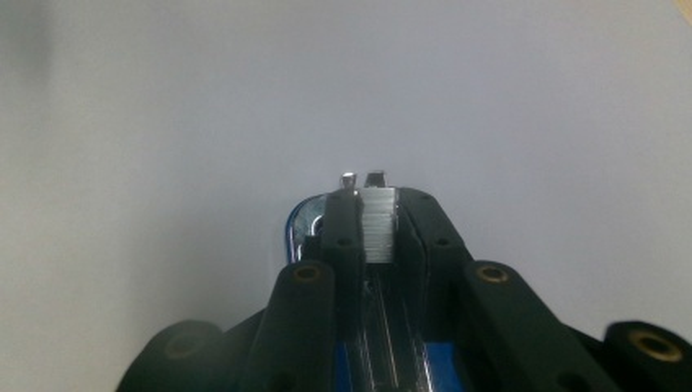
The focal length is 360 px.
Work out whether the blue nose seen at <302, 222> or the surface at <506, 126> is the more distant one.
the surface at <506, 126>
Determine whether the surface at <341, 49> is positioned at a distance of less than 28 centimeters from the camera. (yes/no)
yes
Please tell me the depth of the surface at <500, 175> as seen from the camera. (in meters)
0.161 meters
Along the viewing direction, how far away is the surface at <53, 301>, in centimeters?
13.4 centimeters
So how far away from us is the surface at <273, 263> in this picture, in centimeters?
14.3 centimeters
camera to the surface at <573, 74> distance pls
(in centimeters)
18.5 centimeters
